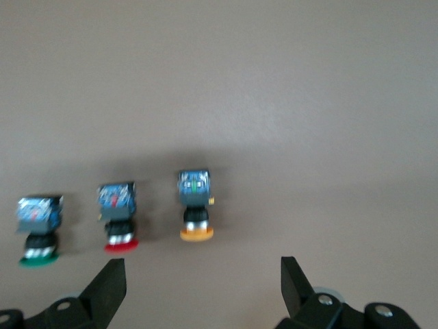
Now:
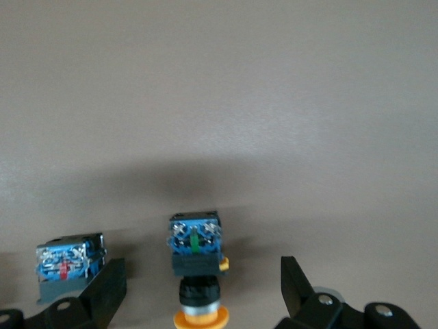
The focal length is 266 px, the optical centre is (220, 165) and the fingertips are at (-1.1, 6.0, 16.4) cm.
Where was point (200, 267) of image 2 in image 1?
[196, 200]
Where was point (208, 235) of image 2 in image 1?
[202, 182]
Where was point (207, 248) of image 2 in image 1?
[201, 189]
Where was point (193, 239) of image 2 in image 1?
[193, 184]
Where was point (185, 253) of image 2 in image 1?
[188, 192]
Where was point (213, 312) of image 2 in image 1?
[204, 228]
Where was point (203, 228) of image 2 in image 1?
[199, 177]
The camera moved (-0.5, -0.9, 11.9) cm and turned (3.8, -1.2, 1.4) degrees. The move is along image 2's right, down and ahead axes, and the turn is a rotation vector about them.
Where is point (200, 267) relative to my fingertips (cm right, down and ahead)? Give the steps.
In image 1: (196, 200)
Lens distortion: small
With the camera's turn undone = (196, 200) rotated by (-3.8, 1.2, -1.4) degrees = (202, 219)
Disparity in y = 219 - 267 = -48 px
Pixels from centre = 219 - 165 = 54 px
Depth = (focal length * move down - pixels from centre * move ahead) / disparity = (266 * (-0.9) - 54 * 11.9) / (-48) = (-239.4 - 642.6) / (-48) = -882 / (-48) = 18.4 cm
Right of the camera = (x - centre x) * depth / focal length = (200 - 220) * 18.4 / 266 = -1.4 cm
Down from the camera = (y - centre y) * depth / focal length = (267 - 165) * 18.4 / 266 = 7.1 cm
From the fingertips = (right, down, depth) - fingertips = (-1.4, 7.1, 18.4) - (-1.1, 6.0, 16.4) = (-0.3, 1.1, 2.0) cm
Would closing now pinch that exact spot? no
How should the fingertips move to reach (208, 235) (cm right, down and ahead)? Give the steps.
In image 1: (202, 182)
Lens distortion: small
With the camera's turn undone = (202, 182) rotated by (-3.8, 1.2, -1.4) degrees = (208, 200)
Disparity in y = 200 - 235 = -35 px
Pixels from centre = 200 - 165 = 35 px
Depth = (focal length * move down - pixels from centre * move ahead) / disparity = (266 * (-0.9) - 35 * 11.9) / (-35) = (-239.4 - 416.5) / (-35) = -655.9 / (-35) = 18.7 cm
Right of the camera = (x - centre x) * depth / focal length = (208 - 220) * 18.7 / 266 = -0.8 cm
Down from the camera = (y - centre y) * depth / focal length = (235 - 165) * 18.7 / 266 = 4.9 cm
From the fingertips = (right, down, depth) - fingertips = (-0.8, 4.9, 18.7) - (-1.1, 6.0, 16.4) = (0.3, -1.1, 2.3) cm
Would closing now pinch that exact spot? no
